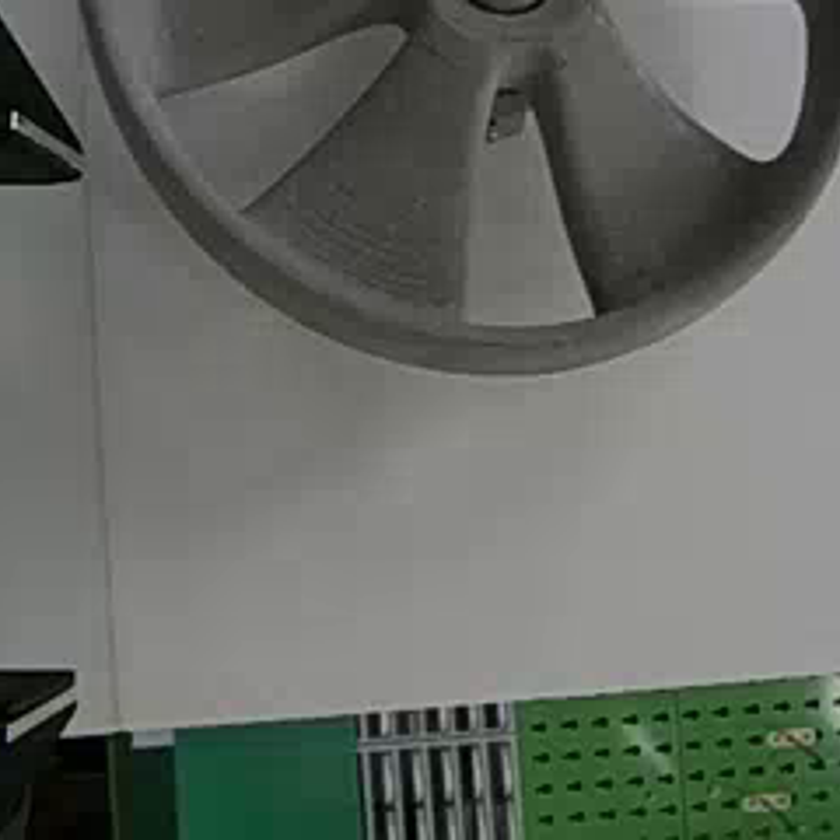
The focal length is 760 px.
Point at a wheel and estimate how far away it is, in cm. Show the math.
Location: (680, 211)
Endpoints: (155, 187), (820, 187)
Apparent size = 820 - 155 = 665 px
True size ≈ 23.2 cm
Distance = focal length × true size / apparent size = 760 × 23.2 / 665 = 26.5 cm
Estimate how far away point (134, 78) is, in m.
0.237
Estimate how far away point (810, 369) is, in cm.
36.3
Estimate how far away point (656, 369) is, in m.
0.364
